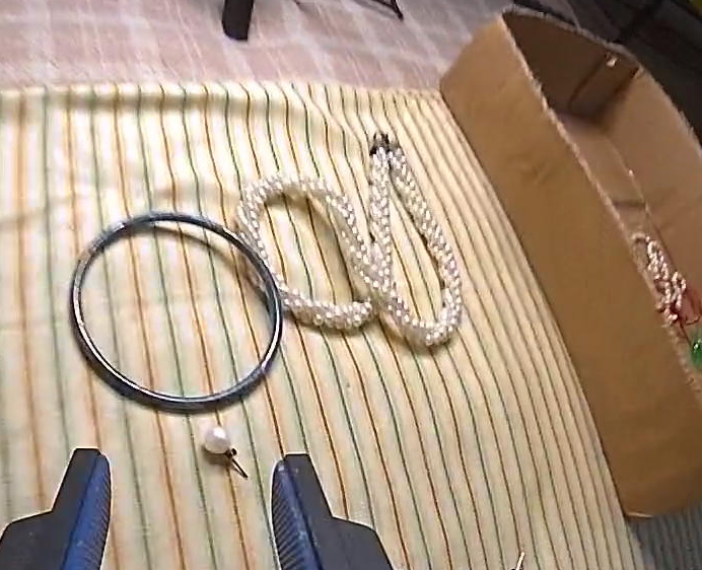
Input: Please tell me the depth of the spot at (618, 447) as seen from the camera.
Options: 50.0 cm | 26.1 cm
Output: 26.1 cm
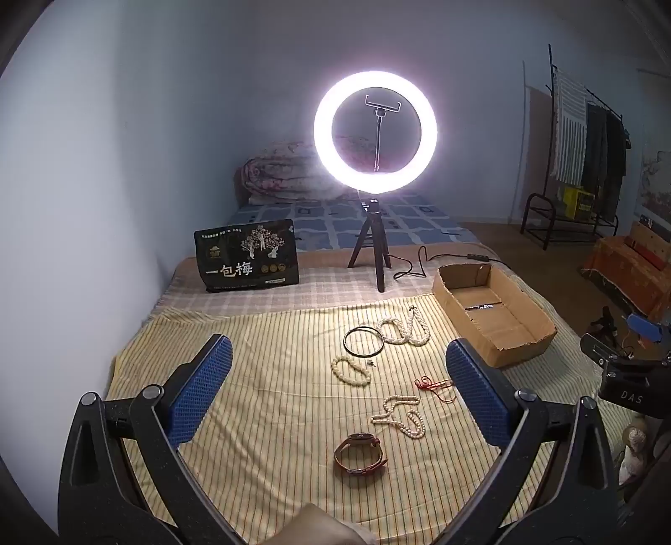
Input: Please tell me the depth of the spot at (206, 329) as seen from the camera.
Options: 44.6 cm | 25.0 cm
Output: 44.6 cm
